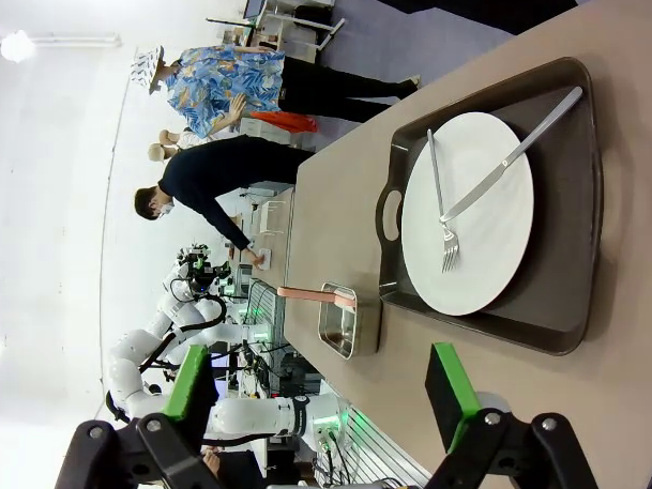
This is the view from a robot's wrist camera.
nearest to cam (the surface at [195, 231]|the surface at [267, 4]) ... the surface at [267, 4]
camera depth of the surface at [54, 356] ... 3.89 m
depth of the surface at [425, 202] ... 0.55 m
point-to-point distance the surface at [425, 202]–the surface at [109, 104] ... 4.94 m
